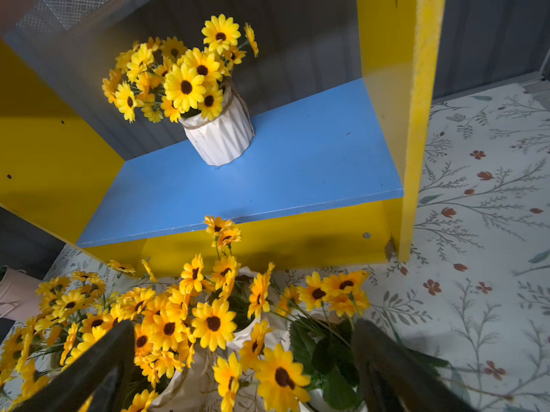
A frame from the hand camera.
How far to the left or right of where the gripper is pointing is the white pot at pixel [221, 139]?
3.8 centimeters to the left, approximately.
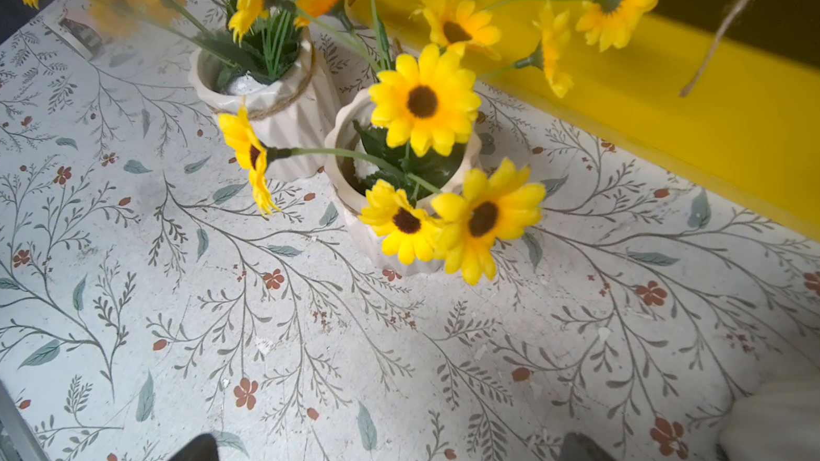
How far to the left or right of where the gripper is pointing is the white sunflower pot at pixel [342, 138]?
3.2 centimeters to the left, approximately.
